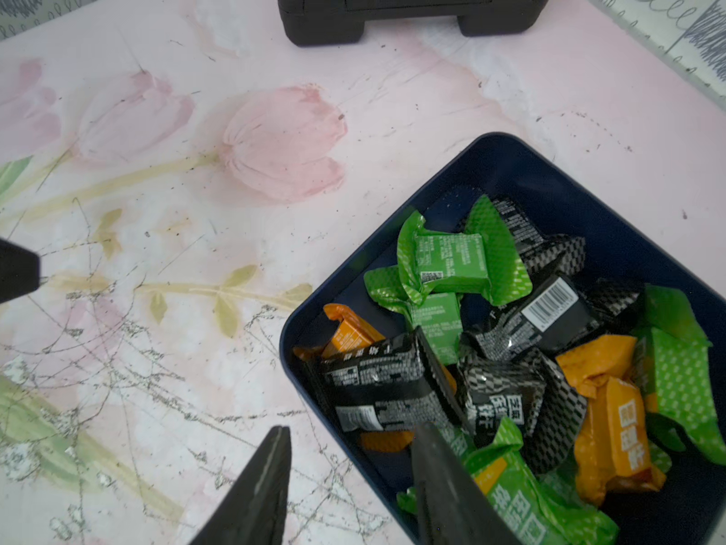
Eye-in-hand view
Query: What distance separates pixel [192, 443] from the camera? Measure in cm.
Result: 18.5
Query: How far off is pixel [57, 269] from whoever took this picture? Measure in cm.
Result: 21.2
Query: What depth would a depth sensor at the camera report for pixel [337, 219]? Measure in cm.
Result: 23.3
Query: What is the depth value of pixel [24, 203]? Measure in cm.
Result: 22.5
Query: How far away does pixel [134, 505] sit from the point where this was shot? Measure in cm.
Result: 17.5
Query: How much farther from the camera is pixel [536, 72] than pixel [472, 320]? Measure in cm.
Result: 7.4
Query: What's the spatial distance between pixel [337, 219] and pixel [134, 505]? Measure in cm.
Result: 21.0
